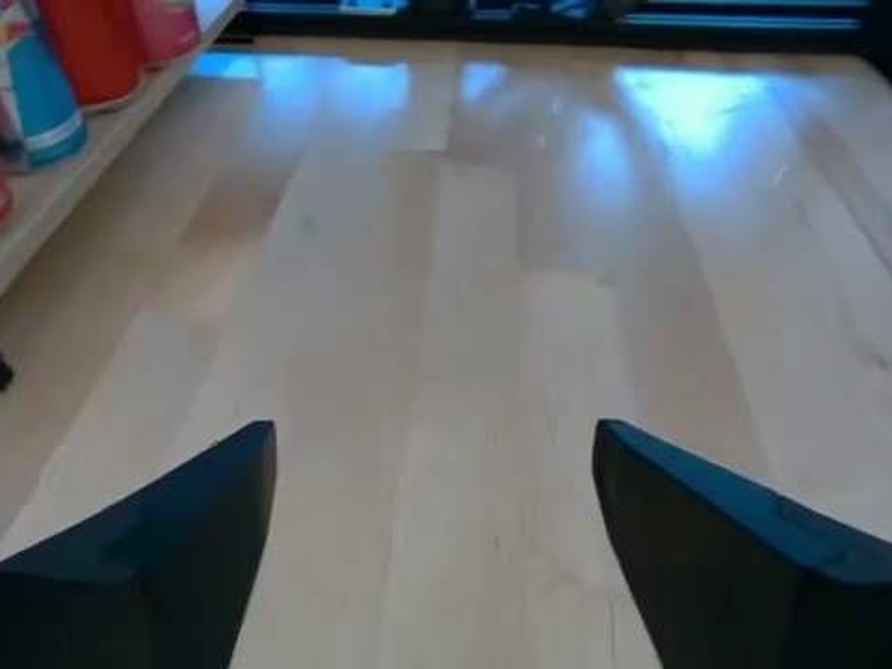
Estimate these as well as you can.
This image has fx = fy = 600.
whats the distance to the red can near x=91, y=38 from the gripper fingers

31.2 cm.

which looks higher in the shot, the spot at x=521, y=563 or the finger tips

The finger tips.

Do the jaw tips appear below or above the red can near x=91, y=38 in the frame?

Below.

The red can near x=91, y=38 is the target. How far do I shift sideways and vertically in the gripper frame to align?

Left 15.8 cm / up 9.8 cm.

